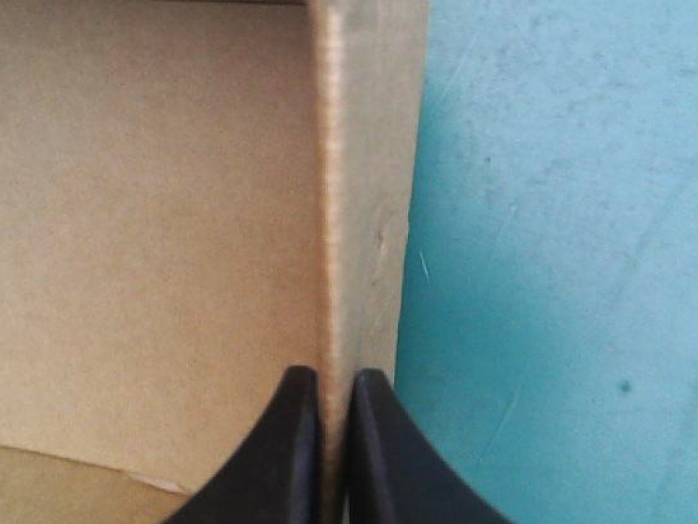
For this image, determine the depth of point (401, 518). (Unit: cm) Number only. 7.3
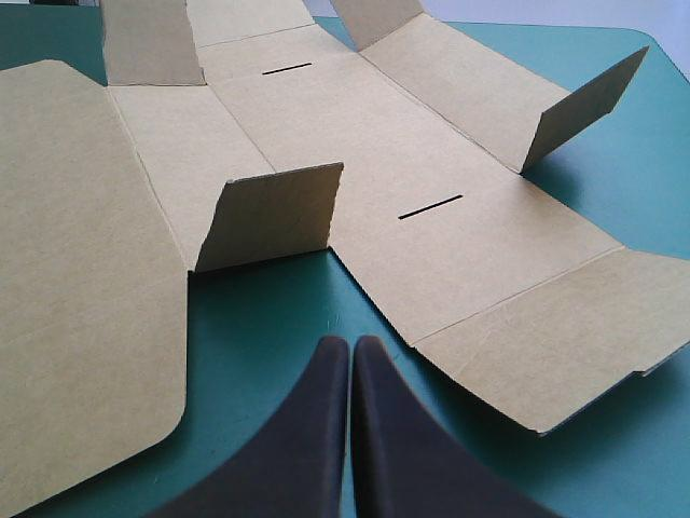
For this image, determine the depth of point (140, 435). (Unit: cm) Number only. 27.4
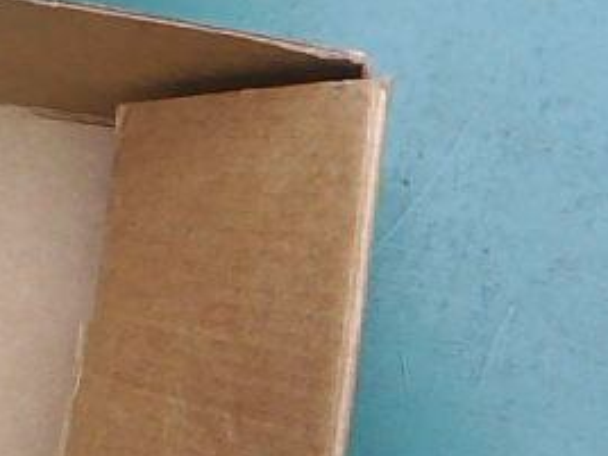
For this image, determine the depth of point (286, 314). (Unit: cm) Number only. 23.9
